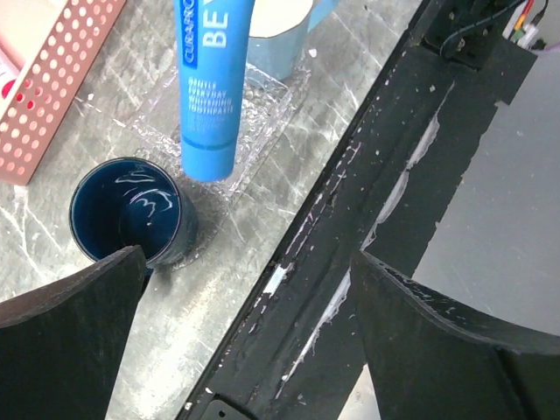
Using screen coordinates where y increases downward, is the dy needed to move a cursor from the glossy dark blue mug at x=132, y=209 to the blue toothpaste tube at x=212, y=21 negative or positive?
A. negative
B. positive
A
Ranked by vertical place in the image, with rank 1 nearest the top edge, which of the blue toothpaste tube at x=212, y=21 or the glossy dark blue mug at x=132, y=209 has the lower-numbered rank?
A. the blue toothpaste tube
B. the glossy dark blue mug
A
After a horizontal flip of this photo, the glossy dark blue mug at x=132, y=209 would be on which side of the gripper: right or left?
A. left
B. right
B
